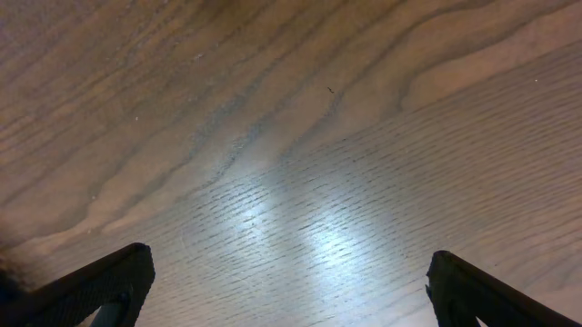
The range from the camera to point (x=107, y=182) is 198 millimeters.
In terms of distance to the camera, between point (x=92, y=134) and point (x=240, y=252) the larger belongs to point (x=240, y=252).
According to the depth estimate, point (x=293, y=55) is 162 millimeters from the camera.
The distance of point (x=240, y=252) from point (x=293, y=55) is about 143 millimeters.
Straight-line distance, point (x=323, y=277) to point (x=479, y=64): 174 millimeters.
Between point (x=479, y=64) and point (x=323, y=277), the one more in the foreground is point (x=479, y=64).
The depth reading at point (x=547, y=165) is 182 millimeters.
